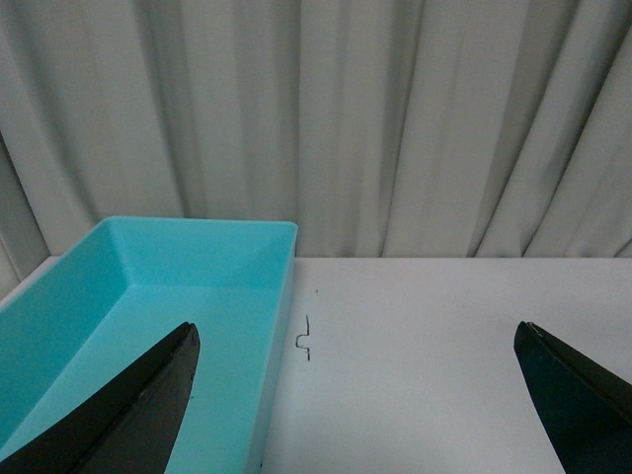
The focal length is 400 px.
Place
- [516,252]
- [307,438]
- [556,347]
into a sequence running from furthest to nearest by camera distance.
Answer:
[516,252]
[307,438]
[556,347]

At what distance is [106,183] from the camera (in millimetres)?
530

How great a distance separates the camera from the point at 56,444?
61mm

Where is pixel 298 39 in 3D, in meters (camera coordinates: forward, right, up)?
(0.435, -0.019, 0.226)

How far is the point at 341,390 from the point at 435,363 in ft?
0.368

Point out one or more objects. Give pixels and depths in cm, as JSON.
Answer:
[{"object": "teal bin", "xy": [148, 267], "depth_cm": 51.7}]

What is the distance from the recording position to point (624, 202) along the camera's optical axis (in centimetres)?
54.5

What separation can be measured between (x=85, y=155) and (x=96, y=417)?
533 mm

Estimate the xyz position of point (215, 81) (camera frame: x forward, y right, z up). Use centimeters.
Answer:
(44.3, -11.3, 18.2)

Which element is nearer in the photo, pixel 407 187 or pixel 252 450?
pixel 252 450

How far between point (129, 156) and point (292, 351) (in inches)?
12.32

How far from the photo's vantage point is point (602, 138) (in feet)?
1.583

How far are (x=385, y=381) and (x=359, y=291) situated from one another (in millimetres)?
146

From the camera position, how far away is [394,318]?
0.487m

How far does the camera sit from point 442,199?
534 mm

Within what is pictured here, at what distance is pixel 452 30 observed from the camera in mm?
411

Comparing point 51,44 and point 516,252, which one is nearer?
point 51,44

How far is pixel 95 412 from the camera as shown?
68mm
